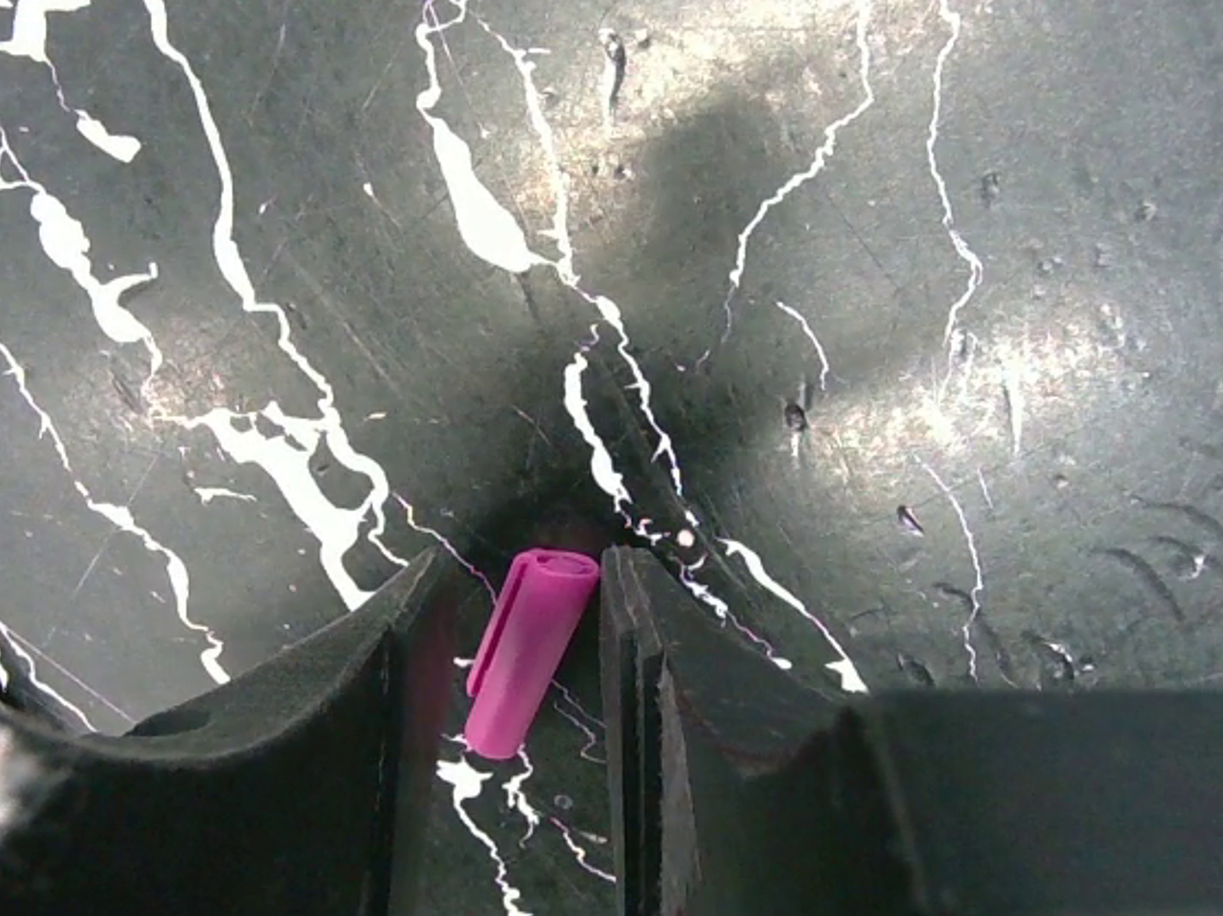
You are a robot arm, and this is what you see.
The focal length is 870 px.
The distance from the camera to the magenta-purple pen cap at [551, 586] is 0.14 m.
